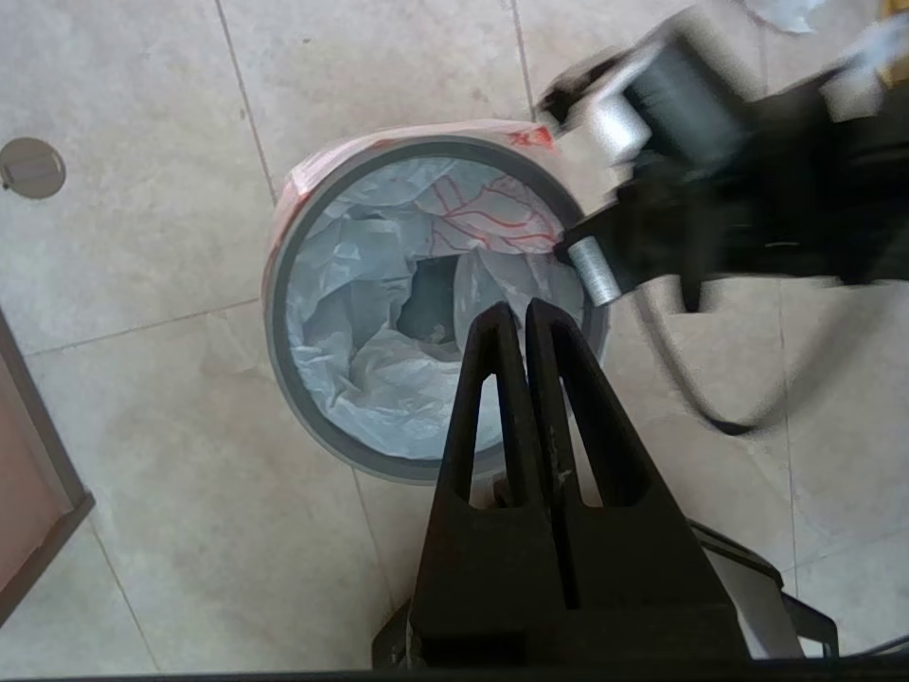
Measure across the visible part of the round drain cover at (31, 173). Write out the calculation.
Physical span ~ 6.1 cm
Endpoints: (31, 137), (31, 199)
Span in pixels = 199 - 137 = 62 px
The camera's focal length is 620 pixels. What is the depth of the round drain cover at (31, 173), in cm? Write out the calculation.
Depth = focal length * physical span / span in pixels = 620 * 6.1 / 62 = 61.0 cm
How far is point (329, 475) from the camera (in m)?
0.76
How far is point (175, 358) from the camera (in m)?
0.69
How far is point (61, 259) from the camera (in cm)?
64.8
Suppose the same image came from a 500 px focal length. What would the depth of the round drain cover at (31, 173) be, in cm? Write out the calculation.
Depth = focal length * physical span / span in pixels = 500 * 6.1 / 62 = 49.2 cm
